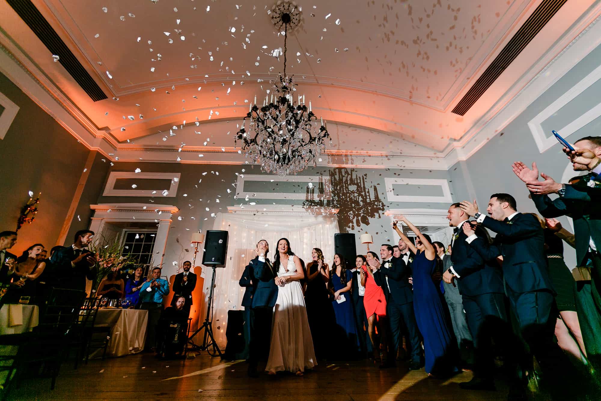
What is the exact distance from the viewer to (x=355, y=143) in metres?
6.96

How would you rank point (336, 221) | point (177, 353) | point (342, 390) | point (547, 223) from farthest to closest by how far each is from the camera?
1. point (336, 221)
2. point (177, 353)
3. point (547, 223)
4. point (342, 390)

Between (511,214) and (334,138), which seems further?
(334,138)

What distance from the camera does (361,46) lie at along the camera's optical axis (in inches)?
197

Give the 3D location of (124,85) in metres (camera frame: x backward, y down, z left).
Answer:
(-5.45, -2.34, 3.59)

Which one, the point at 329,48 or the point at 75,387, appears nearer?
the point at 75,387

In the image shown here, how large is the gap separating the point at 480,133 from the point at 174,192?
275 inches

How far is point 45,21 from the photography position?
4156 millimetres

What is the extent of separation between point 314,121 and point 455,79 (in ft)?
10.4

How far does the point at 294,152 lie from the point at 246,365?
3.18 meters

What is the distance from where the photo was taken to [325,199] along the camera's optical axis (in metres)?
6.32

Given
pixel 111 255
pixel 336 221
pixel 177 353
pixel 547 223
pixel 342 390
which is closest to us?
pixel 342 390

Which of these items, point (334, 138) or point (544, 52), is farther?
point (334, 138)

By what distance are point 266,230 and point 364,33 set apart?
424 cm

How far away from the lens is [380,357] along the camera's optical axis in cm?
338

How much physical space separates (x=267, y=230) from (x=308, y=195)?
1.30 m

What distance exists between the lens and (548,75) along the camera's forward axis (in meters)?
4.42

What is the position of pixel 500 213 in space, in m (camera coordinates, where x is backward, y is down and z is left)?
(-2.06, 0.10, -1.54)

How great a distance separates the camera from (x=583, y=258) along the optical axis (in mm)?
1626

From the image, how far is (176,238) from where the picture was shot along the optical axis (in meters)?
5.80

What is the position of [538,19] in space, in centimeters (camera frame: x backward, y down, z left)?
(-402, -272, -359)

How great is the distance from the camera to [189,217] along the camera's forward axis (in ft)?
19.7

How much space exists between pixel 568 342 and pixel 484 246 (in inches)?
37.4
